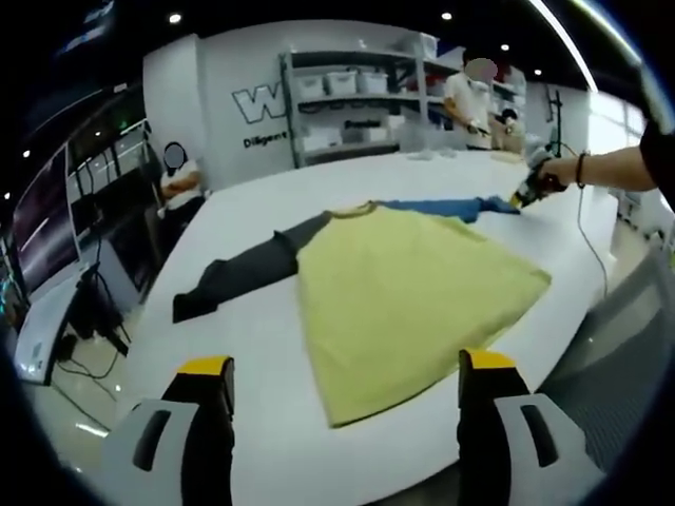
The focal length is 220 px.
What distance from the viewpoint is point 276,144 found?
239.3 cm

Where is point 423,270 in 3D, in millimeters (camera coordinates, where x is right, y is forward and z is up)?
(120, 314, -26)

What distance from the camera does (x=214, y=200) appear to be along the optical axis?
2.746 ft

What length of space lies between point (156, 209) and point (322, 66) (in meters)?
2.500

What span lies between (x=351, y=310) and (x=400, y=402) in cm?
12.8

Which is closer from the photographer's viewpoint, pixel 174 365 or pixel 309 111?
pixel 174 365

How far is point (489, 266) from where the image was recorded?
298mm

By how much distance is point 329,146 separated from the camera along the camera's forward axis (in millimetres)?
2237

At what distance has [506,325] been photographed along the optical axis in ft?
0.681

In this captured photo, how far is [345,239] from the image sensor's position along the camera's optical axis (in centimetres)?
41.2

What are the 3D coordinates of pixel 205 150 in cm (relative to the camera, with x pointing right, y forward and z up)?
(-143.8, 185.9, 107.7)

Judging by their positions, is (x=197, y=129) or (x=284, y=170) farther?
(x=284, y=170)

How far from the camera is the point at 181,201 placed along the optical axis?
61.89 inches

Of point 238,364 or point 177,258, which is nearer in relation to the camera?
point 238,364

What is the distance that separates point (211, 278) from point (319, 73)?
284.9cm

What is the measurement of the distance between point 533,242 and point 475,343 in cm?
30.7

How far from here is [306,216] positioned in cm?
53.7

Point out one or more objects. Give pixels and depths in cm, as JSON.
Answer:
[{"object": "blue sleeve", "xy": [448, 208], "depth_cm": 48.2}, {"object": "white table", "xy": [264, 432], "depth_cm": 14.7}, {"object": "person", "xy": [469, 100], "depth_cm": 122.5}, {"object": "dark grey sleeve", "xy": [237, 276], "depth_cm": 34.6}]
